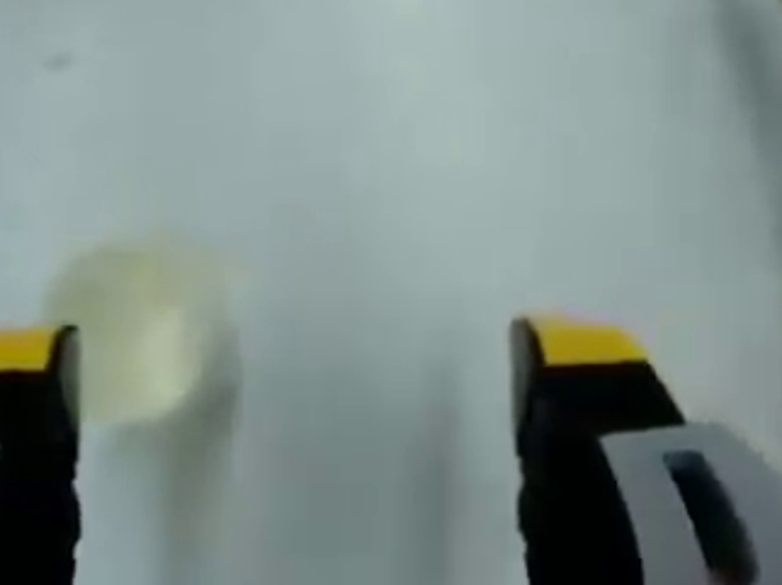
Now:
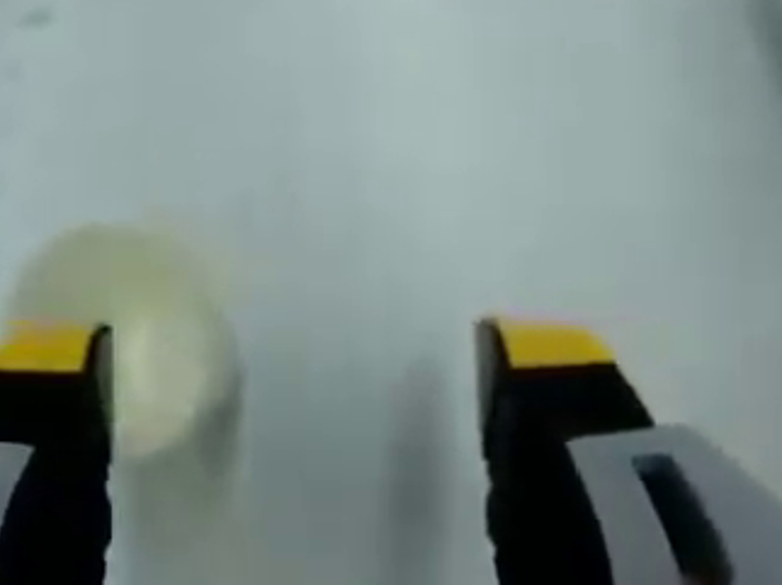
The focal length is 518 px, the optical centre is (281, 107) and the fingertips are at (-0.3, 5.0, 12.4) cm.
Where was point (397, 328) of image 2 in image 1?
[398, 334]
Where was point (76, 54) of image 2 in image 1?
[92, 83]
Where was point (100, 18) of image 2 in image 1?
[115, 53]
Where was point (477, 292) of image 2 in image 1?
[476, 295]
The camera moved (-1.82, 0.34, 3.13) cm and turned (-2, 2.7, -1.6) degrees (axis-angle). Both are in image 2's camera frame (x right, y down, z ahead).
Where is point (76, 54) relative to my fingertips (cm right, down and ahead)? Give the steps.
Match in image 1: (92, 83)
Lens distortion: too large to triangulate
Depth ≈ 29.5 cm
Right of the camera ≈ -12.4 cm
Down from the camera ≈ -3.2 cm
Offset = (right, down, depth) − fingertips = (-12.4, -3.2, 29.5) − (-0.3, 5.0, 12.4) = (-12.1, -8.2, 17.1) cm
Would closing now pinch that exact spot? no
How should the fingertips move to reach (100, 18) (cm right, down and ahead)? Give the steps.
Match in image 1: (115, 53)
Lens distortion: too large to triangulate
Depth ≈ 30.8 cm
Right of the camera ≈ -11.4 cm
Down from the camera ≈ -5.6 cm
Offset = (right, down, depth) − fingertips = (-11.4, -5.6, 30.8) − (-0.3, 5.0, 12.4) = (-11.1, -10.6, 18.4) cm
Would closing now pinch that exact spot? no
